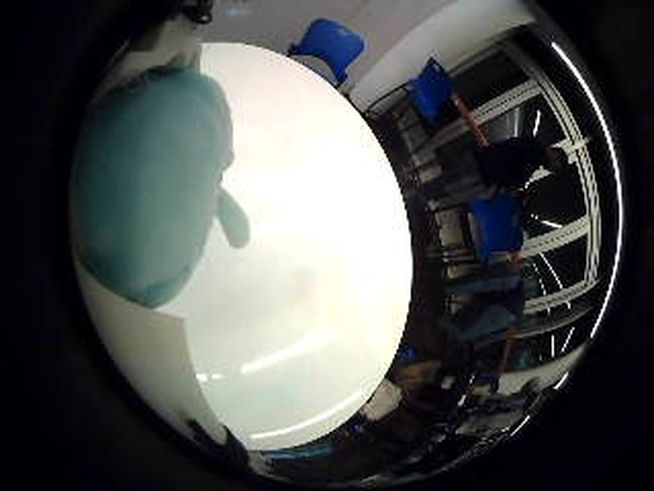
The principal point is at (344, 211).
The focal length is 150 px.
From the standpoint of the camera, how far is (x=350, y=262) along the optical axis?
0.27m

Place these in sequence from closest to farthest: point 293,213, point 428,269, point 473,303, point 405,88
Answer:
point 293,213 < point 473,303 < point 405,88 < point 428,269

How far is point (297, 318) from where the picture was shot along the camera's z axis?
0.625 ft

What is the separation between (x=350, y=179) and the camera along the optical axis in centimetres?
32.8

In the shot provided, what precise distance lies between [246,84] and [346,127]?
0.27m

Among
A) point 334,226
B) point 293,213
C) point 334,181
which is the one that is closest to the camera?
point 293,213

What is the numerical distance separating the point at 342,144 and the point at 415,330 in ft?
6.43

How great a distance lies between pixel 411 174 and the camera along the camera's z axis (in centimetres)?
215.8

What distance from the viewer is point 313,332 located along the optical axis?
19.5cm

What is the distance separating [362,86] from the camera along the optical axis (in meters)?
1.50

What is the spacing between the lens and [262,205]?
0.21m

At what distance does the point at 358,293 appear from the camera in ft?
0.85

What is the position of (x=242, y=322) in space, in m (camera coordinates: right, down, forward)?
(-0.141, 0.151, 0.147)

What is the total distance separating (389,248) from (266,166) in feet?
0.98

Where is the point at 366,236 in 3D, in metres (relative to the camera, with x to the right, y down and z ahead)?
(0.040, 0.055, 0.309)

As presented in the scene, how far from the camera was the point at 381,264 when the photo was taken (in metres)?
0.31

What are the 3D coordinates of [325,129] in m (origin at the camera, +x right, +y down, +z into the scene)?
(-0.050, -0.185, 0.329)

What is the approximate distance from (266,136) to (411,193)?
1.25m

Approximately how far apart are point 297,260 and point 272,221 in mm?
69

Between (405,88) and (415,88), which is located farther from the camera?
(405,88)

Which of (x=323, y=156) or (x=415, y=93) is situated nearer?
(x=323, y=156)

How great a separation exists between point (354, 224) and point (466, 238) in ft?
8.97

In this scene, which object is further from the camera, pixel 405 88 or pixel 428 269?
pixel 428 269
